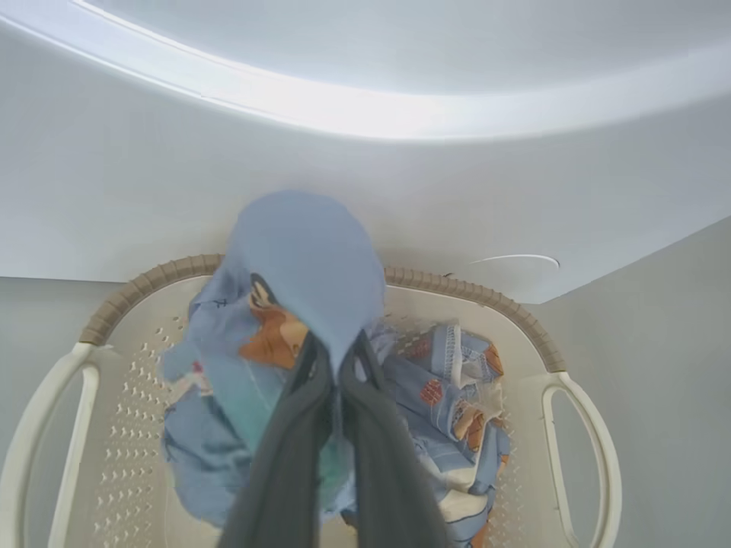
From the basket at pixel <36, 433> to the surface at <645, 425> it is 56 cm.
The direct distance between the surface at <560, 332> and the surface at <587, 116> works out to 34 cm.
Looking through the camera, the basket at pixel <36, 433> is about 14 cm away.
The surface at <560, 332> appears at a camera distance of 45 cm.
The surface at <521, 189> appears at a camera distance of 22 cm.
The distance from the camera to the surface at <244, 176> is 19 cm.
